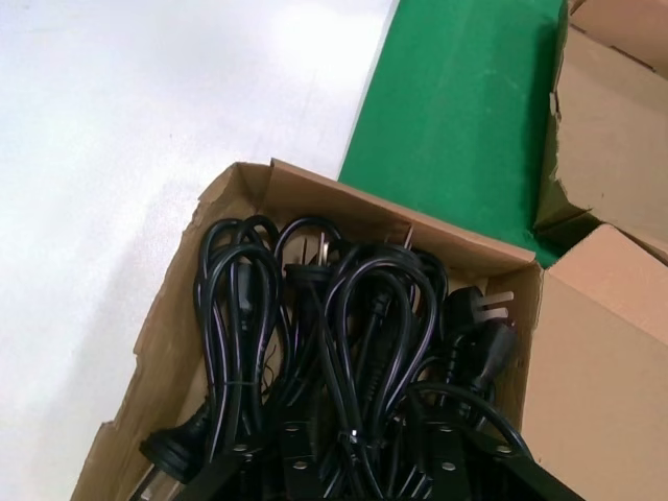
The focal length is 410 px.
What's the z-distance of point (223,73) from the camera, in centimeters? approx. 30.4 cm
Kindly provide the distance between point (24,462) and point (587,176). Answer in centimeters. approx. 45.4 cm
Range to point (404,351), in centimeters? approx. 21.2 cm
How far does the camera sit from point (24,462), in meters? approx. 0.215 m
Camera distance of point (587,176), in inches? approx. 14.3 in
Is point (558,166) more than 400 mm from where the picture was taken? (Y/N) N
